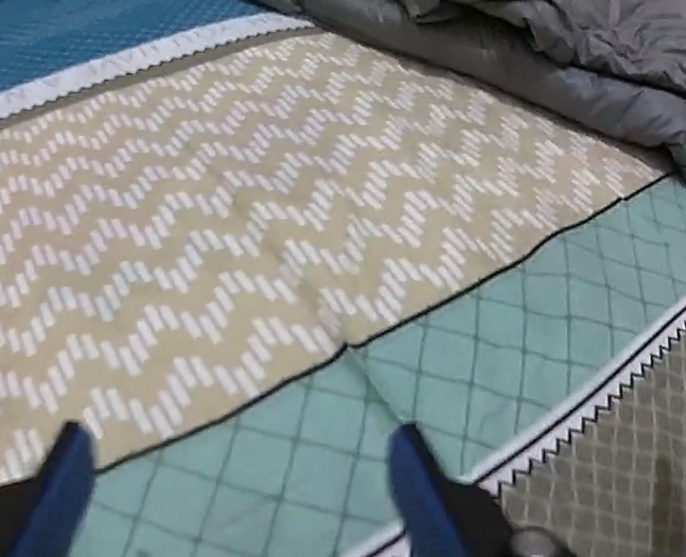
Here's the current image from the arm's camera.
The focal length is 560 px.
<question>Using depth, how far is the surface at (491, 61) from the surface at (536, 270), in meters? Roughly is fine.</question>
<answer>0.18 meters.</answer>
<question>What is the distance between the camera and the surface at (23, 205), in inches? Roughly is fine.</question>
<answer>12 inches.</answer>
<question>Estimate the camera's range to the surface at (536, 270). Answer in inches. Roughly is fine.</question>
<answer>12 inches.</answer>
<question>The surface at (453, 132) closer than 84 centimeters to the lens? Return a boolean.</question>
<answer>True</answer>
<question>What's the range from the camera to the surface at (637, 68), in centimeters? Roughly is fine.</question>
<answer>37 centimeters.</answer>
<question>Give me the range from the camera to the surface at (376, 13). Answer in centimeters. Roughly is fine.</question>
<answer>43 centimeters.</answer>
